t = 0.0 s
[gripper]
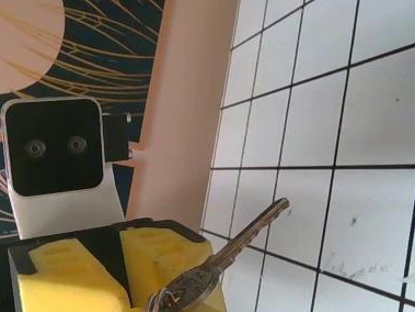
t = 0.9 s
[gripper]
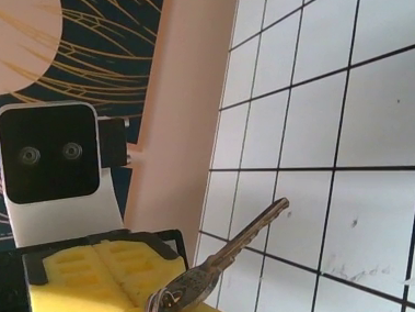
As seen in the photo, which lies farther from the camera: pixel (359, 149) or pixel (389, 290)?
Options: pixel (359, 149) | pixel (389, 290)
pixel (359, 149)

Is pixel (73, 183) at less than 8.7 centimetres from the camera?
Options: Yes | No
No

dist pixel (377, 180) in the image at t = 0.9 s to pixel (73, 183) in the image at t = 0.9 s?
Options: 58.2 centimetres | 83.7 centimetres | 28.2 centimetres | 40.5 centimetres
28.2 centimetres

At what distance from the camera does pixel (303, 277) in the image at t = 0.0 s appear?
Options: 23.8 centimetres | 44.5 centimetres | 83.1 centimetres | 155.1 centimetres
44.5 centimetres

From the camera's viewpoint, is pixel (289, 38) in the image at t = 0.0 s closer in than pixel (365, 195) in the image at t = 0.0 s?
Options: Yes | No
No

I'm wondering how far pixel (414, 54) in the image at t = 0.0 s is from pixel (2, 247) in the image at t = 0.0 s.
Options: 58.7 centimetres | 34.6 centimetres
34.6 centimetres

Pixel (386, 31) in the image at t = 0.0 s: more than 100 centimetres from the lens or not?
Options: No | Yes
No

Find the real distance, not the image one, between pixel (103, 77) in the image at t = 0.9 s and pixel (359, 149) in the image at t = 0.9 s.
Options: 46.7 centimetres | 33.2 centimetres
46.7 centimetres

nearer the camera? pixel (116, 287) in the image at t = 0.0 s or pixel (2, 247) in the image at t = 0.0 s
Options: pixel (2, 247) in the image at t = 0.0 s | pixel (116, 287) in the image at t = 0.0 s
pixel (116, 287) in the image at t = 0.0 s

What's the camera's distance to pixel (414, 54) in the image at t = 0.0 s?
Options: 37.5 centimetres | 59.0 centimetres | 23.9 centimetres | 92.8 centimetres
37.5 centimetres

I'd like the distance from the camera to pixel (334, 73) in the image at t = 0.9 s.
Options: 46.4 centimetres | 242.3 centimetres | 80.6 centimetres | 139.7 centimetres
46.4 centimetres

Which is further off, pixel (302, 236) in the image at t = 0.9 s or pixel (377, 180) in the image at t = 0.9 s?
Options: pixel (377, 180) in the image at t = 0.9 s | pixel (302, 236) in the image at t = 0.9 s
pixel (302, 236) in the image at t = 0.9 s

